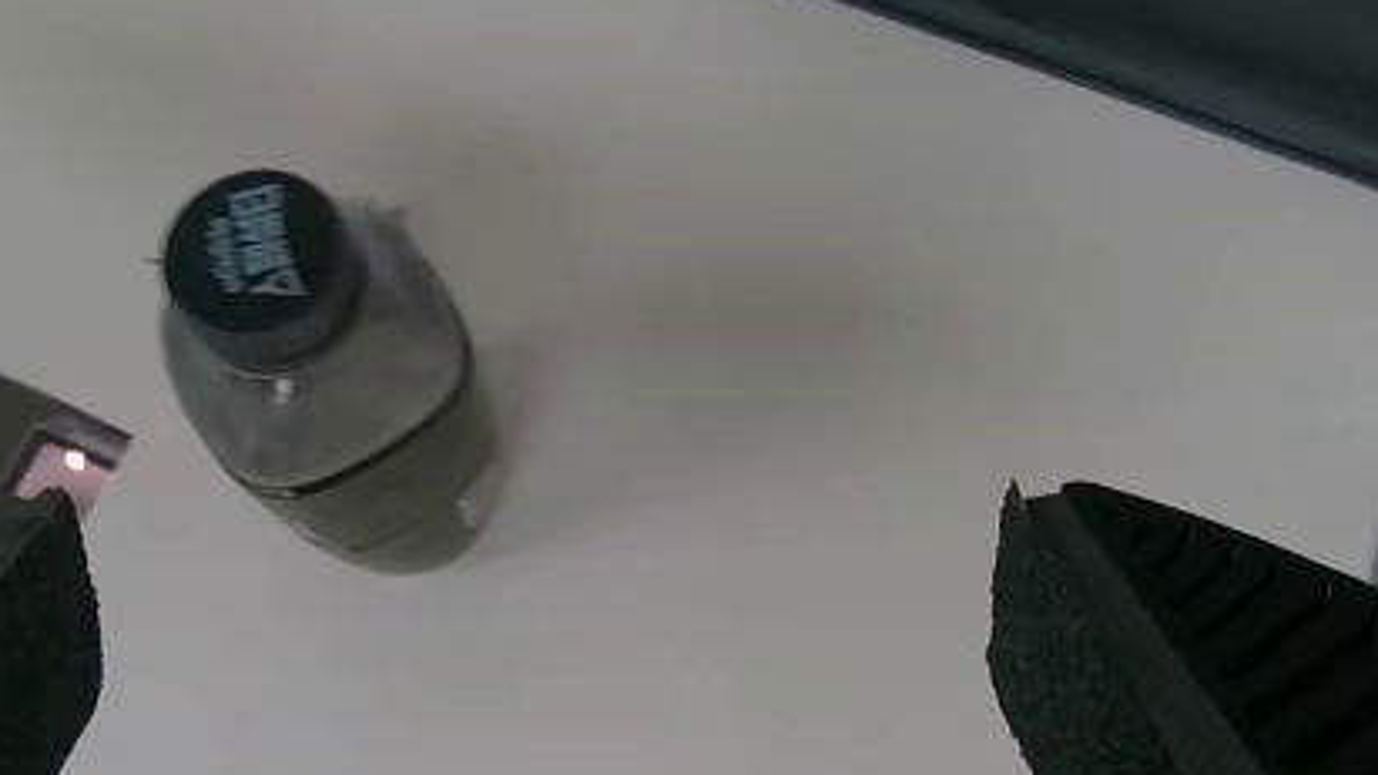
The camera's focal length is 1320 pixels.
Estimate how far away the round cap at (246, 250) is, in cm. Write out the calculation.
True size ~ 4.1 cm
Edge pixels: (196, 199), (333, 337)
Size in pixels = sqrt((333 - 196)**2 + (337 - 199)**2) = 194 px
Distance = focal length * true size / size in pixels = 1320 * 4.1 / 194 = 27.9 cm
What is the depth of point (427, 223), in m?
0.448
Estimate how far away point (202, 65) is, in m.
0.469
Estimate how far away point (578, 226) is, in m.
0.446
